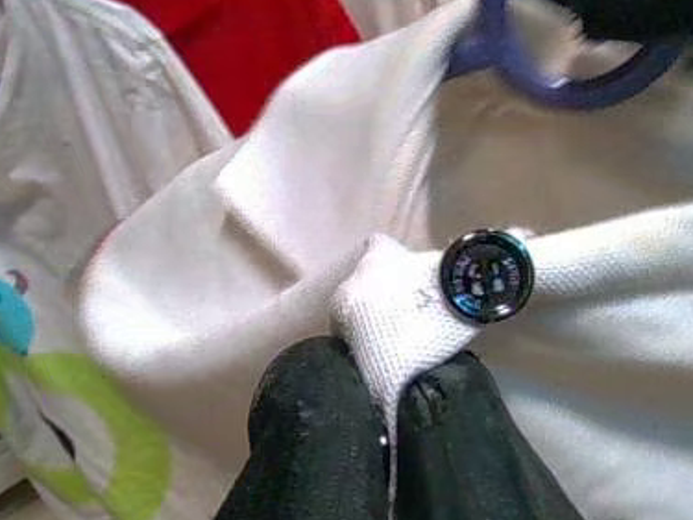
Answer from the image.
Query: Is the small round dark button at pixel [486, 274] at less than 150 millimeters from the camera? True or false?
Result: True.
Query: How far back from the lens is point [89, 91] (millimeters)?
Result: Looks like 536 millimeters.
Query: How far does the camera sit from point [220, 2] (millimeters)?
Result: 584 millimeters or so.
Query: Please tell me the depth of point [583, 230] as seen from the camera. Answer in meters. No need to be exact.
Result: It's roughly 0.09 meters from the lens.
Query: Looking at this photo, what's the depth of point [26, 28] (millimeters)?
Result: Approximately 518 millimeters.
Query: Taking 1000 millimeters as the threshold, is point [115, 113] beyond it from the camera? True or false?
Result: False.
